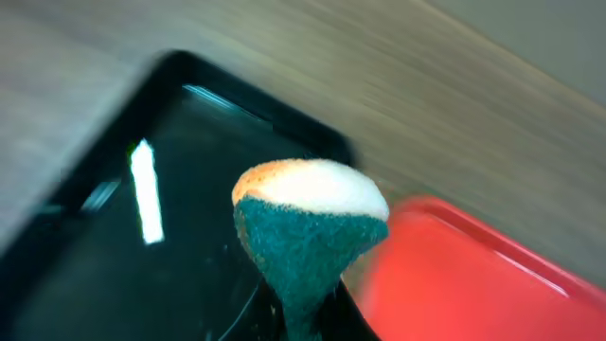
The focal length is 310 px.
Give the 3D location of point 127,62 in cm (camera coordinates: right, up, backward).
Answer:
(-16.1, 10.0, -27.8)

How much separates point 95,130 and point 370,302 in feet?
0.908

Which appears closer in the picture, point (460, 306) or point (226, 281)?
point (226, 281)

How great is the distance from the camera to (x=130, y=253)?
0.237 m

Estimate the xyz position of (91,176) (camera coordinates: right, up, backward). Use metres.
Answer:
(-0.161, -0.004, -0.231)

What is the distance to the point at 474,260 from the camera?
0.296 metres

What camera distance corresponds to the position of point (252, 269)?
0.830 feet

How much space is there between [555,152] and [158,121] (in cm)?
43.1

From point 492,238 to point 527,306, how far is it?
0.074 metres

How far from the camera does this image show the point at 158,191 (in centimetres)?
25.4

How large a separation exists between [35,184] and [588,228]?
1.758 feet

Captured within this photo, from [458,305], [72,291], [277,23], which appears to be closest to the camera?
[72,291]

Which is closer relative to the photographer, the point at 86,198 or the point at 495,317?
the point at 86,198

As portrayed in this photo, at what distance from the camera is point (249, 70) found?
0.302 meters

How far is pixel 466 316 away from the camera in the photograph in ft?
0.918

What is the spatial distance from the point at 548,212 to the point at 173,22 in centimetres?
43.9

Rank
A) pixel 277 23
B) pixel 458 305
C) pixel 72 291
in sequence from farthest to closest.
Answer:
pixel 277 23 > pixel 458 305 > pixel 72 291

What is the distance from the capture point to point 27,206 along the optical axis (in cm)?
23.1

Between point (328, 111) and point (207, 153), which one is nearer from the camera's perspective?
point (207, 153)

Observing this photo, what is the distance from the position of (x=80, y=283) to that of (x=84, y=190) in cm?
6.9

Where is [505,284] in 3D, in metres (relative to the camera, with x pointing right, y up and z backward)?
(0.196, -0.110, -0.296)

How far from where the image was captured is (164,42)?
291mm

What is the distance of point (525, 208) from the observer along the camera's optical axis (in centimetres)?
32.6
